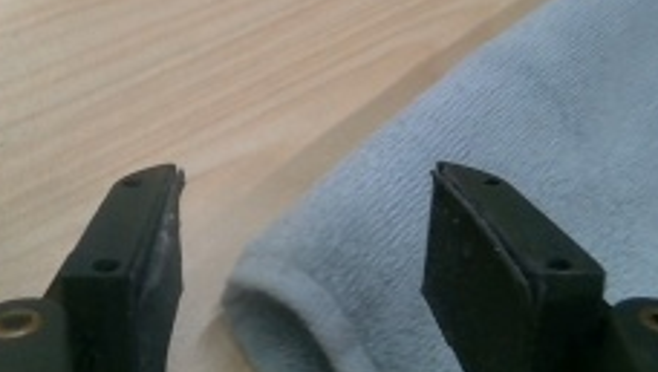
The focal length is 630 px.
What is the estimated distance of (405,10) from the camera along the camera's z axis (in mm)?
218

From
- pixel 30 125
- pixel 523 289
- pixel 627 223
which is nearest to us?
pixel 523 289

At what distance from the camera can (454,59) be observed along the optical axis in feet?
0.70

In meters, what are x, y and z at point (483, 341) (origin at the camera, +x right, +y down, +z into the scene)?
(0.020, 0.021, 0.087)

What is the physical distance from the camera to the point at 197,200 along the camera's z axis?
149mm

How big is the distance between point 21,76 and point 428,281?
0.364 feet

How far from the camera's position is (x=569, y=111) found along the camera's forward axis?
0.20 metres

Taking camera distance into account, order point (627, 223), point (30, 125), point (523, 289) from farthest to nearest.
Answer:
point (627, 223)
point (30, 125)
point (523, 289)

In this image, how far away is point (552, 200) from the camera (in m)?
0.18

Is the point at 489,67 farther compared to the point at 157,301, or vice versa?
the point at 489,67

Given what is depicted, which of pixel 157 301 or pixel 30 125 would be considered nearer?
pixel 157 301

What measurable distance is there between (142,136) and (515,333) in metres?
0.10

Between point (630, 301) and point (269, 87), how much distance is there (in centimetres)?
11.9

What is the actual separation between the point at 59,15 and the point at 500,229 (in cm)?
13.4

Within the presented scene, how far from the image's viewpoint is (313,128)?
0.572 ft

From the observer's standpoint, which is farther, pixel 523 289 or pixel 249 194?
pixel 249 194

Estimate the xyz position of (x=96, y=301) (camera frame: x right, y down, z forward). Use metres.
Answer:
(-0.027, 0.013, 0.070)

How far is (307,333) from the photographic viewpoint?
116mm

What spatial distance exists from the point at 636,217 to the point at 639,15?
0.263ft

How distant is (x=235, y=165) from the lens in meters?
0.16

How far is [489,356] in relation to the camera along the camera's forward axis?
3.34 inches

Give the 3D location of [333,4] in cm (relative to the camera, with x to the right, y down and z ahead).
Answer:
(0.1, -6.0, 20.6)

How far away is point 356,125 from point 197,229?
0.194 feet
